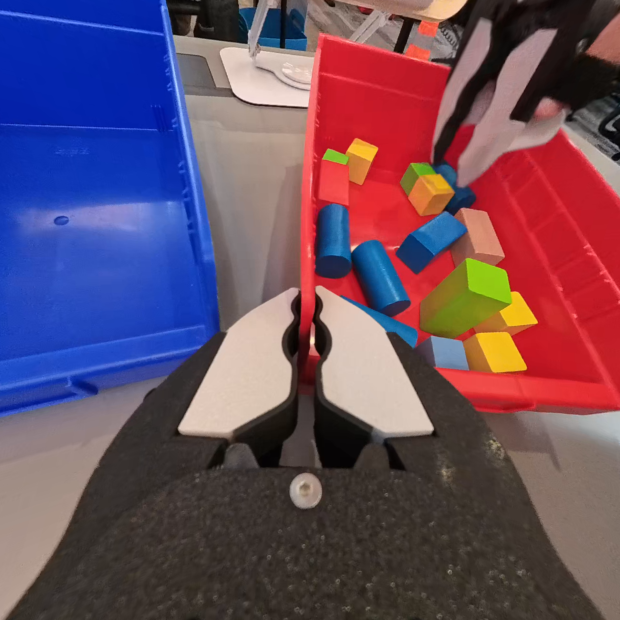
What's the distance between the table at (248, 188) and point (35, 534)?
1. 55 cm 2. 28 cm 3. 107 cm
=> 2.
What is the depth value of point (93, 267)?
1. 3 cm 2. 5 cm 3. 10 cm 4. 19 cm
=> 4.
How far does the table at (248, 188) lie from the point of view of this shot?
1. 14 cm 2. 7 cm 3. 27 cm 4. 53 cm
=> 3.
Need depth of point (582, 125) from the camera.
1. 144 cm 2. 260 cm
=> 2.
I need to know: is point (35, 534) nearer the camera than point (216, 412) is?
1. Yes 2. No
=> 2.
